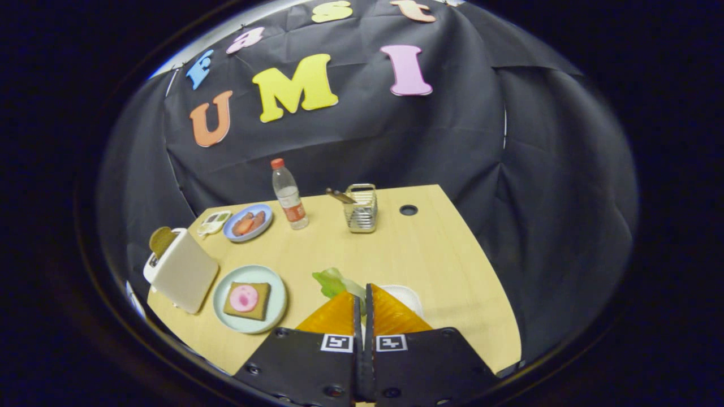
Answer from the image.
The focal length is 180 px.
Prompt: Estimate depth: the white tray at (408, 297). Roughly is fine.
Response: 280 millimetres.

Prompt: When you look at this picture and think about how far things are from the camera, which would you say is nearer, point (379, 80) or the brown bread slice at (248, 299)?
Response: The brown bread slice at (248, 299).

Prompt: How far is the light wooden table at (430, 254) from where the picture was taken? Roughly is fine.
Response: 374 millimetres.

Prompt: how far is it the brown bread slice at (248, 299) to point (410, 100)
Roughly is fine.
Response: 876 millimetres.

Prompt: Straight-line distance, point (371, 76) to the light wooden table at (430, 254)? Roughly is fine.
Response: 732 millimetres.

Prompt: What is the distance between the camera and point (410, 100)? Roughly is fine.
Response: 590 millimetres.

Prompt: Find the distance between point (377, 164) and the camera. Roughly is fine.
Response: 753 millimetres.

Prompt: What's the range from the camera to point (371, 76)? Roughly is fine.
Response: 530 millimetres.

